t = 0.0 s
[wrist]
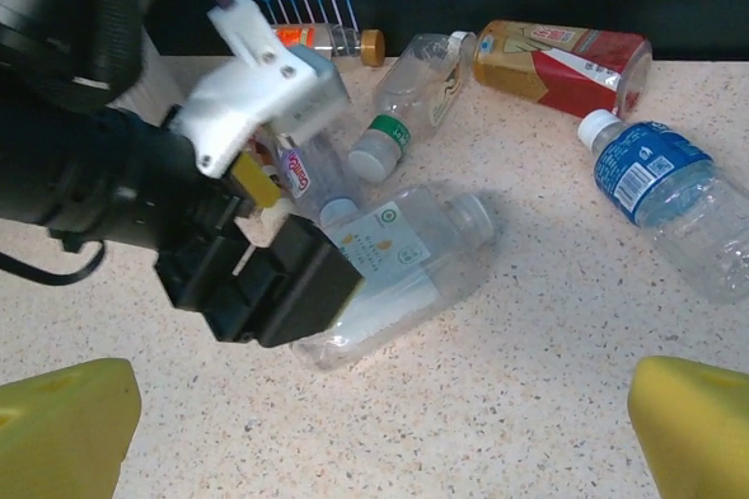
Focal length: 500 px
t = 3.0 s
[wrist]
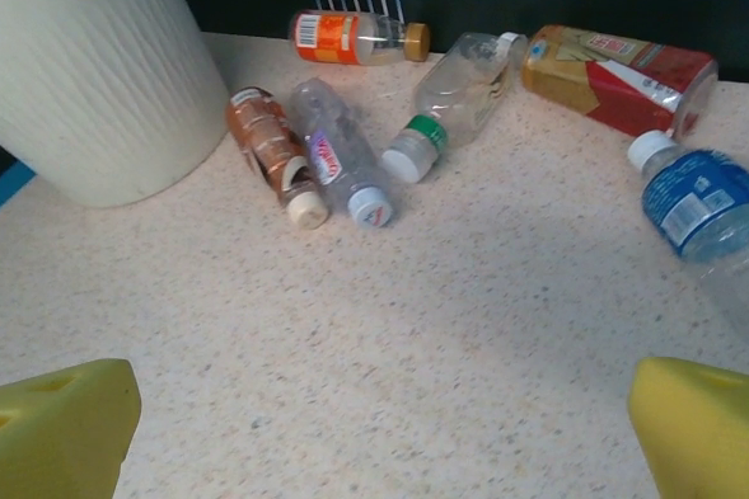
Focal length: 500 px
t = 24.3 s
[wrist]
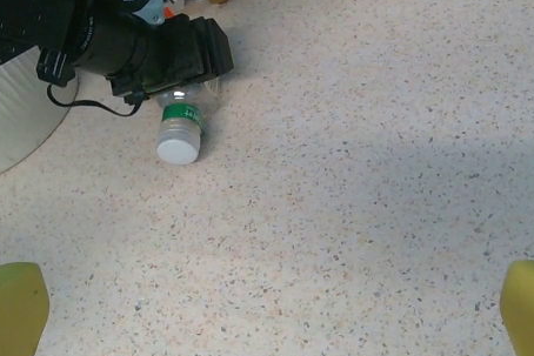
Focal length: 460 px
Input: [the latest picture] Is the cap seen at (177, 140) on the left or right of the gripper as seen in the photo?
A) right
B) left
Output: B) left
